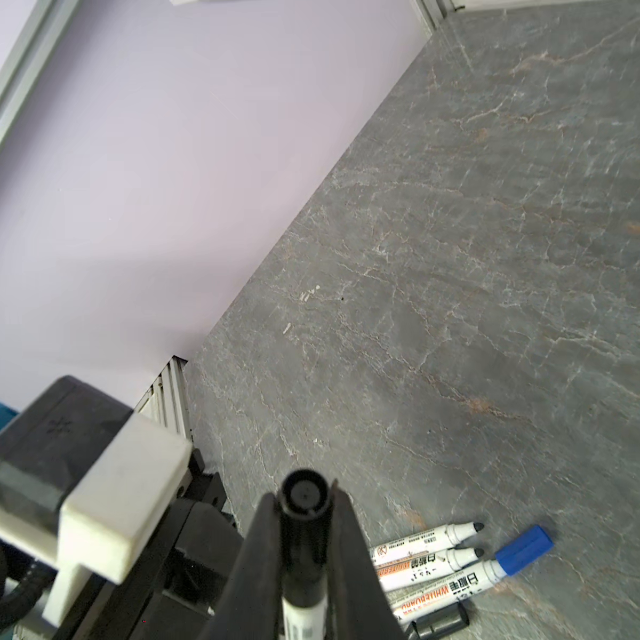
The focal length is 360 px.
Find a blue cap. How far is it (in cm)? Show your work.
Position in the image: (531, 545)
Opposite edges: (501, 566), (546, 534)
Span in pixels = √((546 - 501)² + (566 - 534)²) = 55 px
Real span ≈ 3.4 cm
Distance = focal length × real span / span in pixels = 360 × 3.4 / 55 = 22.3 cm
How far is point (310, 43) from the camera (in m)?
0.525
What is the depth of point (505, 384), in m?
0.284
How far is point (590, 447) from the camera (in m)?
0.234
